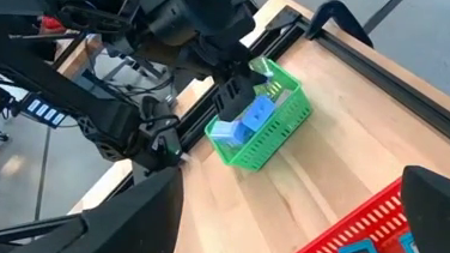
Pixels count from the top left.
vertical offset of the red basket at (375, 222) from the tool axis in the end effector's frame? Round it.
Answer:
7 in down
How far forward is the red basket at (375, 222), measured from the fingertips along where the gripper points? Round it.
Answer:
around 9 in
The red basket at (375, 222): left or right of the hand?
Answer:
right
